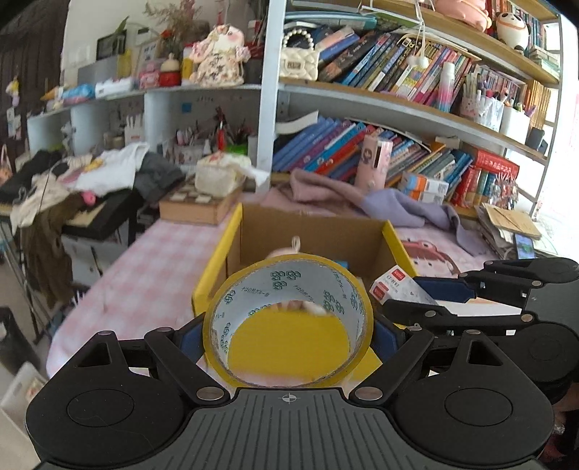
In the real scene, the spot at (219,131) and the spot at (366,306) are separated by 71.2 cm, point to point.
In this image, the depth of the tape roll at (288,322) is roughly 23.4 cm.
The photo places the spot at (366,306) at a depth of 12.3 cm.
The estimated distance from the tape roll at (288,322) to the spot at (283,160) is 63.8 cm.
Along the camera's viewing axis, the cardboard box at (311,224) is 41.5 cm out.
Between the spot at (296,242) and the cardboard box at (311,224), the distance is 4.0 cm.
From where the picture was taken, the spot at (290,20) is about 50.5 cm away.
With the spot at (294,42) set to zero depth, the spot at (283,160) sits at 22.0 cm.
